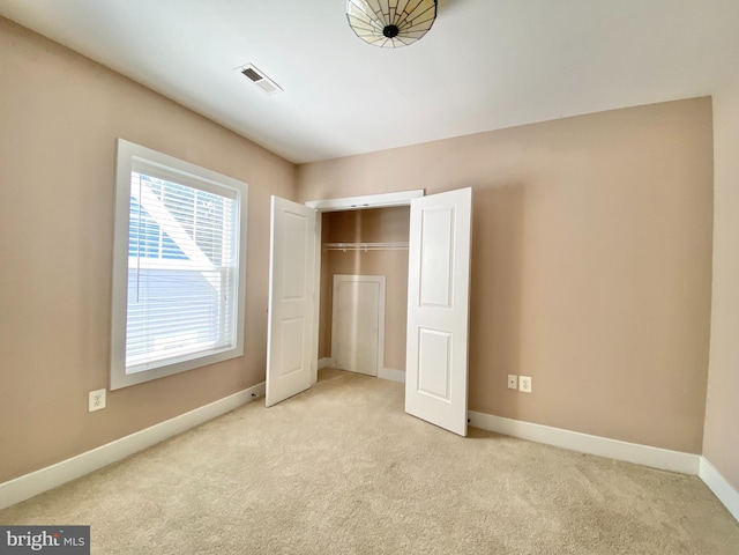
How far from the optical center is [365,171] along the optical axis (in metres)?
3.17

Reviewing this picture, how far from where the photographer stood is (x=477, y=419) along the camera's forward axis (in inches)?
102

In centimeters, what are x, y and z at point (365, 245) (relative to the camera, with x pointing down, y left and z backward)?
(-43, 5, -396)

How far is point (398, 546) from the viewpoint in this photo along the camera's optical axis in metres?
1.37

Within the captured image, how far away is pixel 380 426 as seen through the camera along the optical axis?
253 cm

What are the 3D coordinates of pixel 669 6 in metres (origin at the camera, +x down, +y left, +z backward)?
(-1.25, -1.39, -1.36)

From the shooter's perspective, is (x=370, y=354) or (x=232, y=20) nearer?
(x=232, y=20)

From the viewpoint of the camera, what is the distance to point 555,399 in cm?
232

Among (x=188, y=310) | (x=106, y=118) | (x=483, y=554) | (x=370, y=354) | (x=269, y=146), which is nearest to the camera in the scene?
(x=483, y=554)

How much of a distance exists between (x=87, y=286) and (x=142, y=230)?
0.50 m

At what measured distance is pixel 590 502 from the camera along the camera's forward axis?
1.70 meters

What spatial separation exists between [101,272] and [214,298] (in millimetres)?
862

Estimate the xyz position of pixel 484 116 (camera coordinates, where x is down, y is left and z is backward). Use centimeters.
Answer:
(-130, -93, -236)

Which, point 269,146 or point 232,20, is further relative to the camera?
point 269,146

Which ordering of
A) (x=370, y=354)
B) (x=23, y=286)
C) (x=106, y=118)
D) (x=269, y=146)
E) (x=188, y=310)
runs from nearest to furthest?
1. (x=23, y=286)
2. (x=106, y=118)
3. (x=188, y=310)
4. (x=269, y=146)
5. (x=370, y=354)

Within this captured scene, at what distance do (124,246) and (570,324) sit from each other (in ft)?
10.9

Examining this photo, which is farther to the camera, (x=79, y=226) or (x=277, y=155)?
(x=277, y=155)

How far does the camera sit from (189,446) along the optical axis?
84.4 inches

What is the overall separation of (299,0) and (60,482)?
294cm

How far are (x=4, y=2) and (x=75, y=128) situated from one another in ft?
1.85

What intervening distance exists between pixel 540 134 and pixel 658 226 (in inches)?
42.6

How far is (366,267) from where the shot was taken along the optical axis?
401cm

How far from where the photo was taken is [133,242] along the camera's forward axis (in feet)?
6.77
